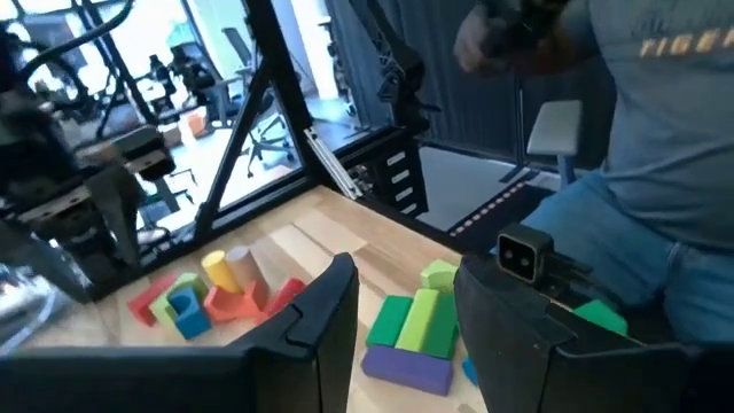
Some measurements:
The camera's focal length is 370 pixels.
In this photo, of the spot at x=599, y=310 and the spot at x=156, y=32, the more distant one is the spot at x=156, y=32.
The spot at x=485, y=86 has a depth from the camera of 2.215 meters.
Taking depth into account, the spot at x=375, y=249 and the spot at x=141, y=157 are 0.280 meters apart.
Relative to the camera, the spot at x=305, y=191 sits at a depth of 0.686 meters.
